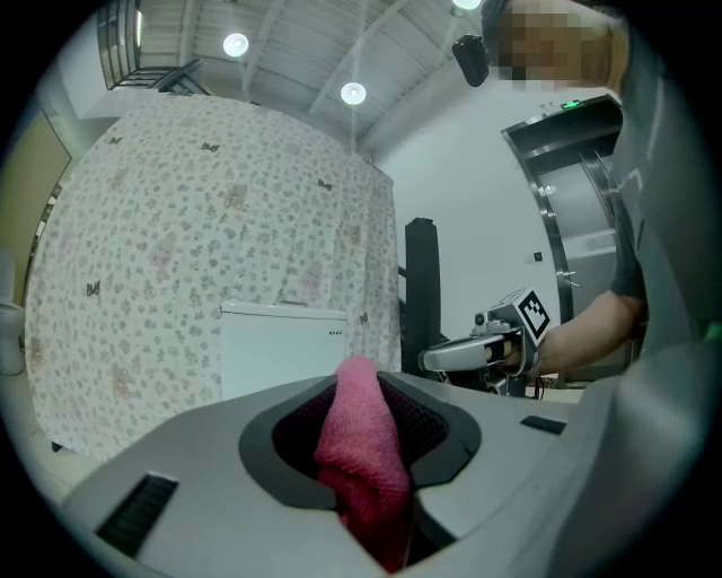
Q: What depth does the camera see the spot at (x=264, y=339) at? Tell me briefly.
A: 0.380 m or so.
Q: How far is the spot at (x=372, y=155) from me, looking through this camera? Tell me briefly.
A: About 3.403 m.
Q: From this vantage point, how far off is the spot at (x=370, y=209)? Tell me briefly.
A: Roughly 1.021 m from the viewpoint.
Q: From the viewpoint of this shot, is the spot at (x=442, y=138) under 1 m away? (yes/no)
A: no
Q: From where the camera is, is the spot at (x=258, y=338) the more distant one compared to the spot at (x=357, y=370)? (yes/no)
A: yes
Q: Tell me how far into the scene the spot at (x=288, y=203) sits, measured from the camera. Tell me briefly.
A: About 0.689 m.
